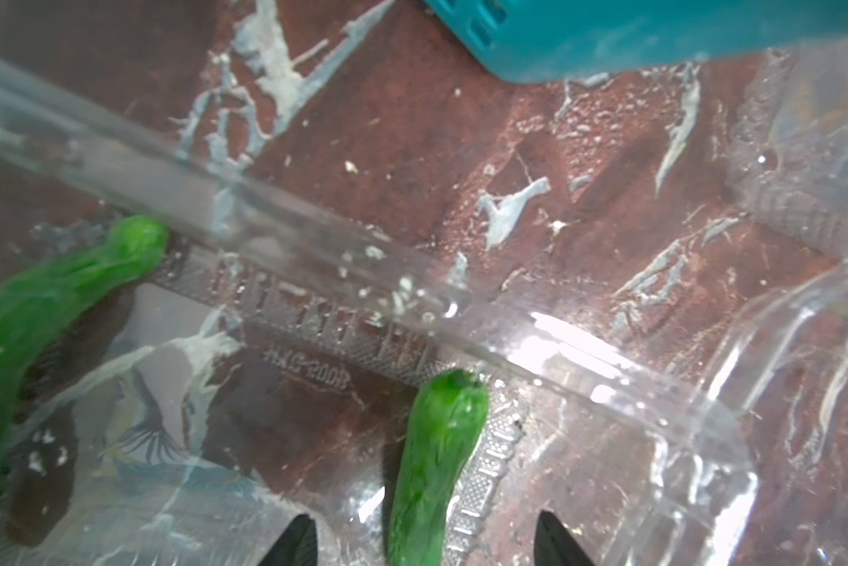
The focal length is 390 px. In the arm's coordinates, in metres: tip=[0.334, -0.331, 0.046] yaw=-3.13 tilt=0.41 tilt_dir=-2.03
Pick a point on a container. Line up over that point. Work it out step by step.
Container: pixel (215, 406)
Spot straight below the gripper: (414, 499)
Offset right in the picture: about -0.054 m
Offset up in the picture: about 0.024 m
Picture right, in the arm's axes = (cos(yaw), sin(yaw)) = (cos(-3.13), sin(-3.13)) = (-1.000, -0.012)
Picture up, in the arm's axes = (-sin(yaw), cos(yaw)) = (0.012, -1.000)
Move = offset right * picture right + offset up * picture up = -0.054 * (-1.000, -0.012) + 0.024 * (0.012, -1.000) = (0.054, -0.023) m
New position = tip + move = (0.334, -0.331) + (0.054, -0.023) = (0.388, -0.354) m
Distance to move = sqrt(0.054^2 + (-0.023)^2) = 0.059 m
Lined up to begin with (within 0.02 m)? 0.059 >= 0.02, so no
